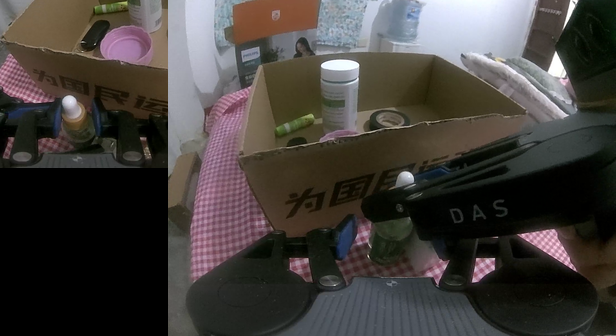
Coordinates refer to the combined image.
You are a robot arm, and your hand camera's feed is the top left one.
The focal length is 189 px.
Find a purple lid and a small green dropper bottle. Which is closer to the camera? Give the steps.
Purple lid: at (126, 47), depth ≈ 26.3 cm
Small green dropper bottle: at (78, 125), depth ≈ 12.4 cm
Compare the depths: 12.4 < 26.3
Answer: small green dropper bottle
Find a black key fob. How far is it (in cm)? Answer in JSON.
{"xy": [95, 35], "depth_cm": 29.0}
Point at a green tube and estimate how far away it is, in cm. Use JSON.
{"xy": [110, 8], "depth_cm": 32.1}
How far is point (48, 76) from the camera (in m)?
0.196
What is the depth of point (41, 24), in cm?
23.2
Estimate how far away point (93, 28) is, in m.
0.302
